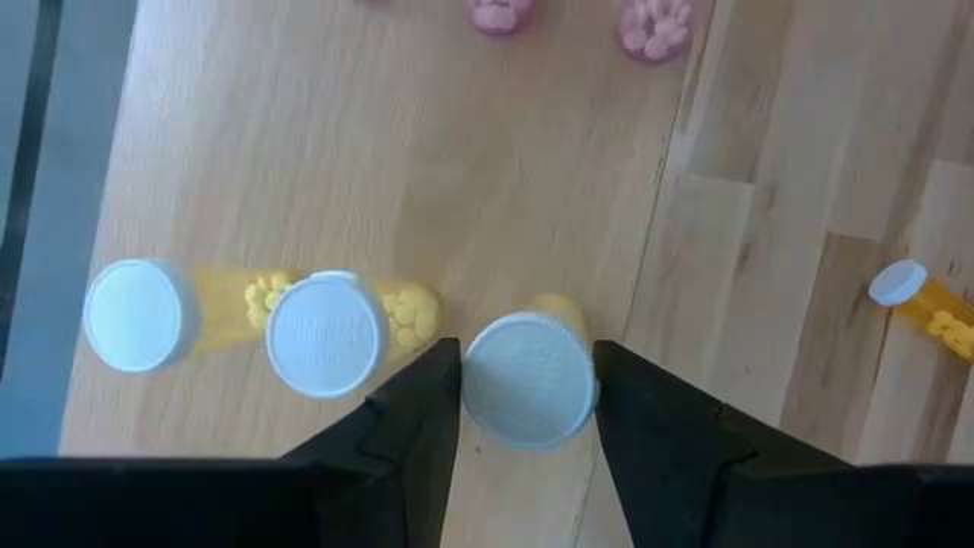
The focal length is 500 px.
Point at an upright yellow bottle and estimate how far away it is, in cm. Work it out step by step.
Location: (528, 382)
Opposite edges: (514, 314), (542, 448)
Apparent span = √((542 − 514)² + (448 − 314)²) = 137 px
Real span ≈ 2.6 cm
Distance = focal length × real span ÷ apparent span = 500 × 2.6 ÷ 137 = 9.5 cm
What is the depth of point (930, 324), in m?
0.266
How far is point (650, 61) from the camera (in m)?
0.149
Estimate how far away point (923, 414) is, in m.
0.273
